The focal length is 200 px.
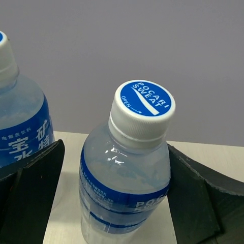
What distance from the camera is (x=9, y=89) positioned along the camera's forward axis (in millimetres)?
126

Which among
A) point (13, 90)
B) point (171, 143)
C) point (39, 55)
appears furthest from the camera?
point (171, 143)

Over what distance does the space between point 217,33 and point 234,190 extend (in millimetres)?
224

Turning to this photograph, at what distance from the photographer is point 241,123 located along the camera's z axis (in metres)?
0.337

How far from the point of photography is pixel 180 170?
0.106m

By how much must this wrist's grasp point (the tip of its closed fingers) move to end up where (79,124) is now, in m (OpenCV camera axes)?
(-0.065, -0.014, 0.196)

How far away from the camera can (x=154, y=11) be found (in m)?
0.218

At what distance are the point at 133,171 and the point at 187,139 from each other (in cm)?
28.4

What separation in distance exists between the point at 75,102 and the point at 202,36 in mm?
198

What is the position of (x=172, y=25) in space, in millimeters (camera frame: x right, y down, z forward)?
(58, -111, 229)

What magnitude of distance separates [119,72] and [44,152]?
182 millimetres

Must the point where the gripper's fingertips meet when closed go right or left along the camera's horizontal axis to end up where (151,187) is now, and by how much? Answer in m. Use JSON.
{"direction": "right", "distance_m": 0.024}

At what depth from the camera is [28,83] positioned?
0.143 metres

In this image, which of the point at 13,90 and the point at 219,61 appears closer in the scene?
the point at 13,90

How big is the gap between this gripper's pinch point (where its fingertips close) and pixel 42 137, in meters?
0.054

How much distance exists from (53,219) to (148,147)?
7.87 inches

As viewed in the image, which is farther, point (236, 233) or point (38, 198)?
point (38, 198)

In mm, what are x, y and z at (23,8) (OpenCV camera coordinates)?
(-108, -125, 215)

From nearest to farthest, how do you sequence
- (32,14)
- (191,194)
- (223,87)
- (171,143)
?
(191,194) < (32,14) < (223,87) < (171,143)

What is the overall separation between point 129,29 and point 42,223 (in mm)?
212

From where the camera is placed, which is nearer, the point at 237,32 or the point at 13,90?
the point at 13,90

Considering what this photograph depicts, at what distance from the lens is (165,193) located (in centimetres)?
11.9

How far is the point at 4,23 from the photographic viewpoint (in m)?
0.226

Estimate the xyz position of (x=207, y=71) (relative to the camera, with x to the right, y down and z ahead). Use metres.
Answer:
(0.116, -0.069, 0.270)

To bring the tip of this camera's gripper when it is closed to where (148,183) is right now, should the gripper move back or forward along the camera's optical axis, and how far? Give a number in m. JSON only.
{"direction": "back", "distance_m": 0.040}

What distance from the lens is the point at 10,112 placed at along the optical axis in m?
0.127

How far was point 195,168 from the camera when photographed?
95 mm
